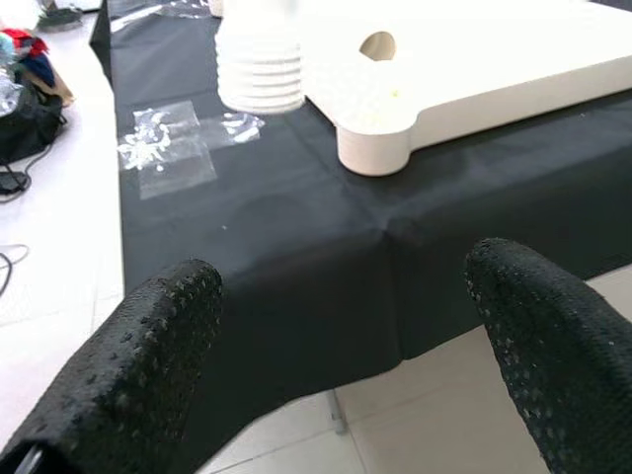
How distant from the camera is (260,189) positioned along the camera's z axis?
0.284 m

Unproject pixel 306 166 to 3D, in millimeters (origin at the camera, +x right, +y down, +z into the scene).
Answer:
(-11, -54, 301)

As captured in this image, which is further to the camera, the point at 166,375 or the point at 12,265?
the point at 12,265

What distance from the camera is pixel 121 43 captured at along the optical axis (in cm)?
54.6

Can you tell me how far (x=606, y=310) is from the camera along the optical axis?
2.60 inches

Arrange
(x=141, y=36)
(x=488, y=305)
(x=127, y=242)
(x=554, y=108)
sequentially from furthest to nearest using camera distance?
(x=141, y=36), (x=554, y=108), (x=127, y=242), (x=488, y=305)

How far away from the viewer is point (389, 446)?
30.82 inches

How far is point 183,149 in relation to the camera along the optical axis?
0.331 metres

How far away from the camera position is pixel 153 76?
45.4cm

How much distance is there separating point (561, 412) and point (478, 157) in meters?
0.252

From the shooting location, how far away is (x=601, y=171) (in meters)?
0.280

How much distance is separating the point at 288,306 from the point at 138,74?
374 millimetres

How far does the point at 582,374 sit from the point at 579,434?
1.0 cm

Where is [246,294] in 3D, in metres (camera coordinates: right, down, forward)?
(-0.043, 0.033, 0.230)

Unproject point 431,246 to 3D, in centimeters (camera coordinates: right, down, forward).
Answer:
(6.9, 0.5, 25.3)

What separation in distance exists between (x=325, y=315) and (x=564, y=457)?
0.613 ft

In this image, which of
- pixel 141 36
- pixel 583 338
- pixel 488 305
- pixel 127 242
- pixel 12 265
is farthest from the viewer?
pixel 12 265

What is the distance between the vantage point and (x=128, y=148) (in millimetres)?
338

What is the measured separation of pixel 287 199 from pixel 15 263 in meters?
1.308

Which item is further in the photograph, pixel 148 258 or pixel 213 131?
pixel 213 131

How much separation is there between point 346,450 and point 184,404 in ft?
2.648

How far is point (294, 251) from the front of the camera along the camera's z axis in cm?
23.9
